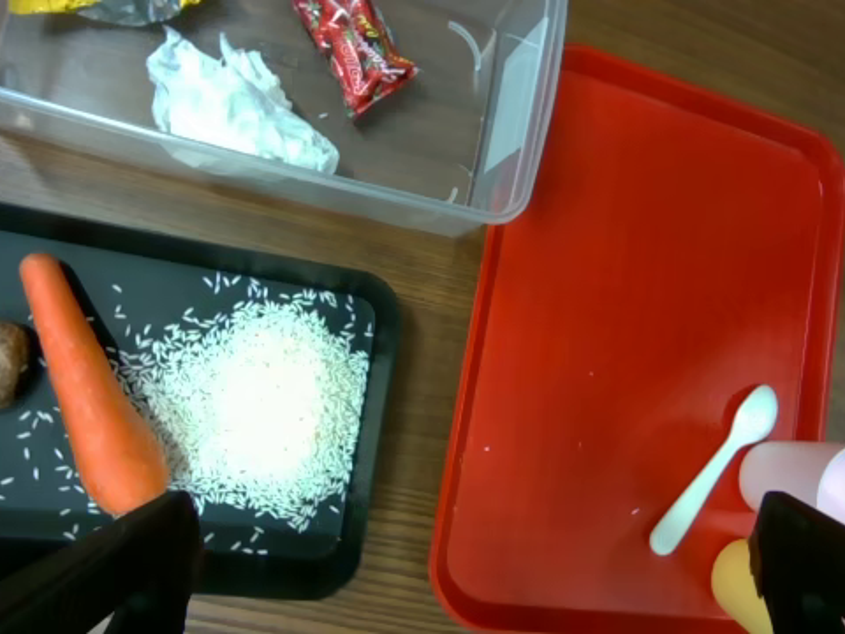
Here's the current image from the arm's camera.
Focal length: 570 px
Question: Give the along-axis distance from the fingertip plane to the white spoon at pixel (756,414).
Answer: About 0.289 m.

Question: Give the along-axis distance from the fingertip plane to the red wrapper.
Answer: About 0.314 m.

Question: Robot, how far up or down in your own frame do you need to shift to line up with the red wrapper?
Answer: 0.054 m up.

